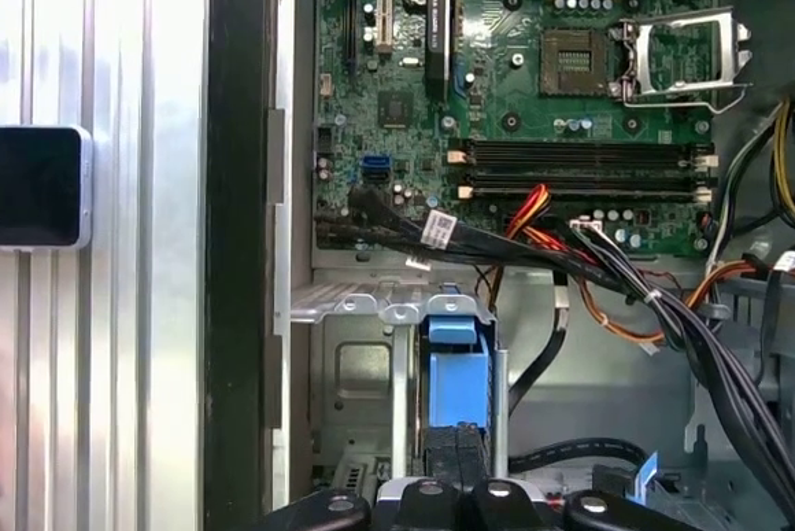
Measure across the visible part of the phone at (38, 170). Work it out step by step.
True size ≈ 7.8 cm
Opposite edges: (38, 126), (38, 249)
Size in the image = 249 - 126 = 123 px
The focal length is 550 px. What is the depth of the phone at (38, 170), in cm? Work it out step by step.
Depth = focal length × true size / size in the image = 550 × 7.8 / 123 = 34.9 cm
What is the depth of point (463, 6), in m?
0.34
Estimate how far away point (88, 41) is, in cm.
35.0
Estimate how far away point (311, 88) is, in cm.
33.4
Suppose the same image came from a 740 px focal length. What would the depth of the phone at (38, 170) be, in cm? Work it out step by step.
Depth = focal length × true size / size in the image = 740 × 7.8 / 123 = 46.9 cm
